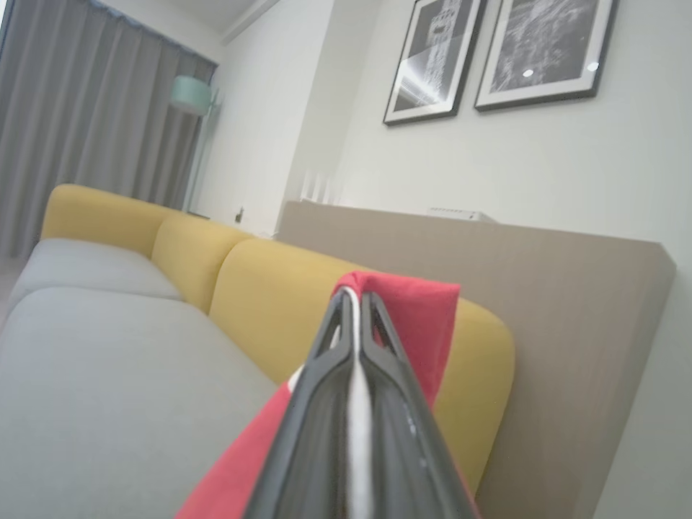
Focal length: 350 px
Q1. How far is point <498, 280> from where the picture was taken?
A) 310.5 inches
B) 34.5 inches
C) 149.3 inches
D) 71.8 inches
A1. B

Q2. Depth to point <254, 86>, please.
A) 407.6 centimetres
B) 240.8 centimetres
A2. B

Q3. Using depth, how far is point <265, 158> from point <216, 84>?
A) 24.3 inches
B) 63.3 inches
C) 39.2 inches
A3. B

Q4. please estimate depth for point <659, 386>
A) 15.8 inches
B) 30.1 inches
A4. B

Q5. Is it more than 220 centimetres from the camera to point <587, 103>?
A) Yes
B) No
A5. B

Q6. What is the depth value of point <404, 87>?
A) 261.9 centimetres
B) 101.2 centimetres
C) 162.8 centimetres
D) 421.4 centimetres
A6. C

